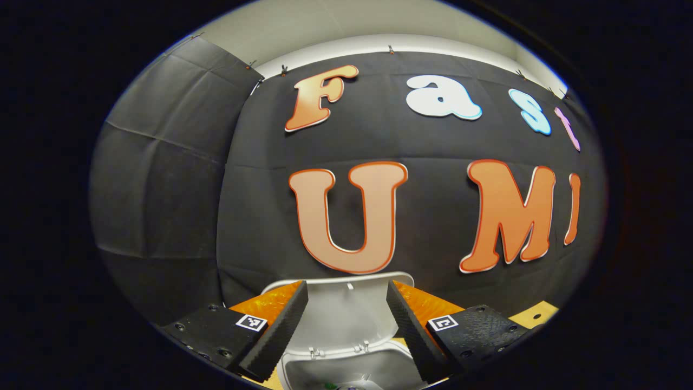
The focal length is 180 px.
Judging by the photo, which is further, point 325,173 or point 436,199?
point 325,173

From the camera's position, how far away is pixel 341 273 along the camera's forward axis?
455mm

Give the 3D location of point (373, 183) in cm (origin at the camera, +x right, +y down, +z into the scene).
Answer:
(6.4, -3.9, 39.3)

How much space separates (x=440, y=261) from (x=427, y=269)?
0.130ft

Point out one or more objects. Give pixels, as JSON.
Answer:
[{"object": "raised lid", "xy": [346, 312]}, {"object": "bin", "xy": [346, 371]}]

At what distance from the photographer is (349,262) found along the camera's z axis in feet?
1.442

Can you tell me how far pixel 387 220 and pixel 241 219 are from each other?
469 mm

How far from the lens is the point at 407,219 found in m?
0.401

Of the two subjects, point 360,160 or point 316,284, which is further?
point 360,160

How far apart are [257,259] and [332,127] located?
546mm

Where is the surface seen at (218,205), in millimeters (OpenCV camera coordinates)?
(-479, 29, 522)

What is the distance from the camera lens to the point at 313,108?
1.750ft

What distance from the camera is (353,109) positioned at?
1.578ft

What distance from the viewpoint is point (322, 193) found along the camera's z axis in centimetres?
47.0

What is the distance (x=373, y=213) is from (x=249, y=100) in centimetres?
81.7

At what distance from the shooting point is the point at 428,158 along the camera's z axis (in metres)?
0.384

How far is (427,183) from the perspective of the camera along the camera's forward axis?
0.383m
